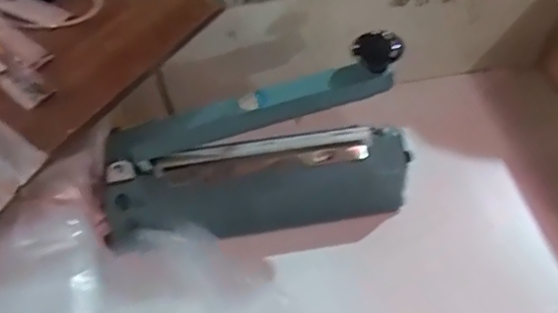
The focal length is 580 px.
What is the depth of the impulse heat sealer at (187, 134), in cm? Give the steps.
Endpoints: (104, 200), (409, 152)
Actual span: about 29.4 cm
Apparent span = sqrt((409 - 104)^2 + (200 - 152)^2) = 309 px
Distance = focal length * actual span / apparent span = 580 * 29.4 / 309 = 55.2 cm
